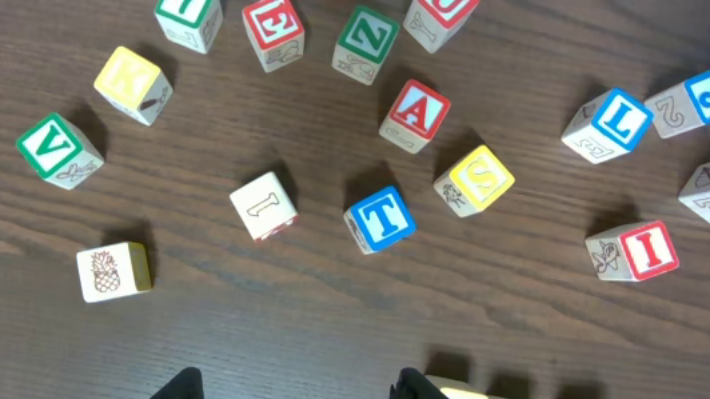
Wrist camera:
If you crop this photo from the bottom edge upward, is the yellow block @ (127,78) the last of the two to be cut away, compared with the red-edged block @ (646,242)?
yes
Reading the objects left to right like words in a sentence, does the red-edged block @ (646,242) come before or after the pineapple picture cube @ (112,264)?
after
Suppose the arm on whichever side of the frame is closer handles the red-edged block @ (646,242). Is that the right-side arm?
yes
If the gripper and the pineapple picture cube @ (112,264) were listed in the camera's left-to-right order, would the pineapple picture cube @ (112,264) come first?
yes
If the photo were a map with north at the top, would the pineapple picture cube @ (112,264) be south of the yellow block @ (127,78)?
yes
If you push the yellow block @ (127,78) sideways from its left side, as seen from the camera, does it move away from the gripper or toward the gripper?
toward the gripper
